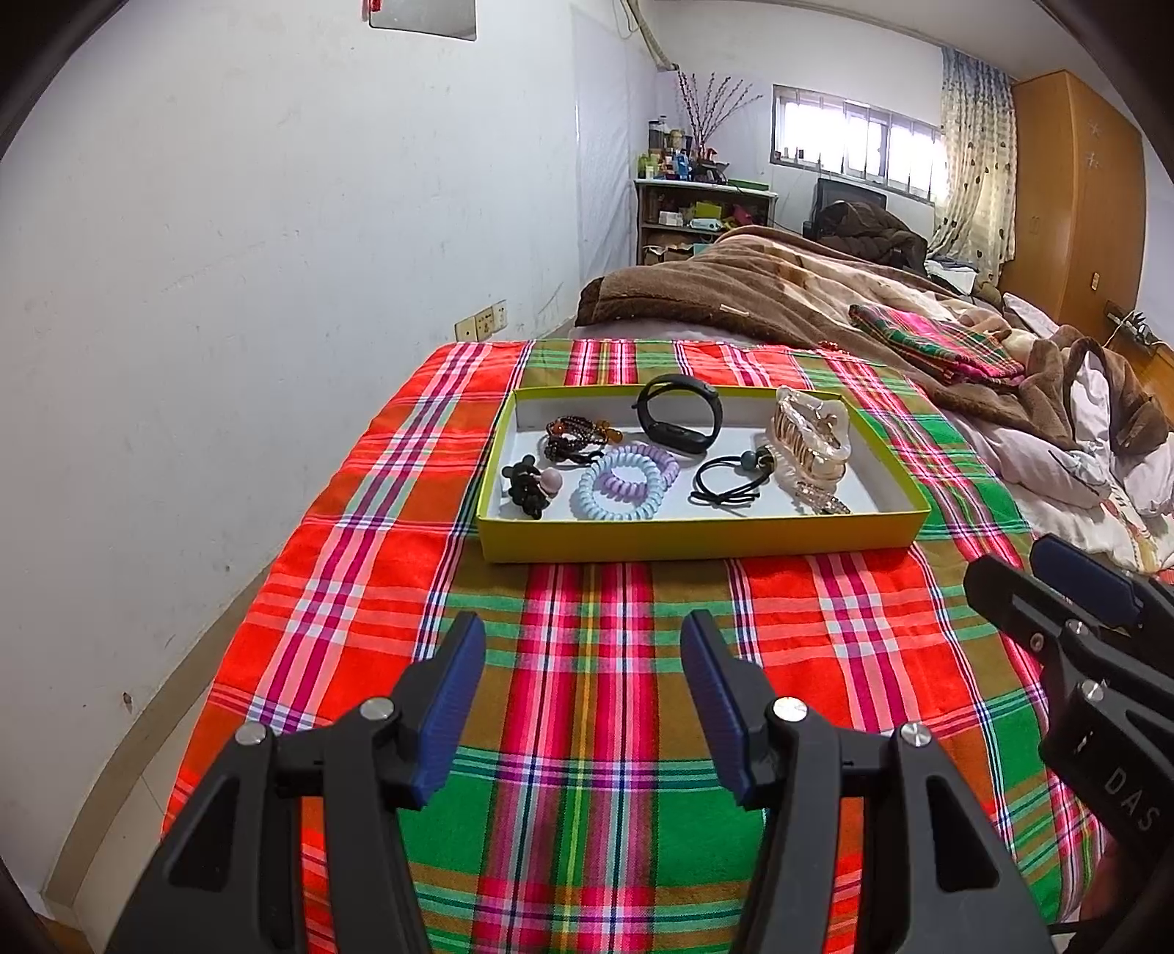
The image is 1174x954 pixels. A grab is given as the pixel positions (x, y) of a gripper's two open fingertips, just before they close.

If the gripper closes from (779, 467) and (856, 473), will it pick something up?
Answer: Yes

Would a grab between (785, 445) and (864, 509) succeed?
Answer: No

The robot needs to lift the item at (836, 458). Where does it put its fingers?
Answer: [[771, 443], [853, 448]]

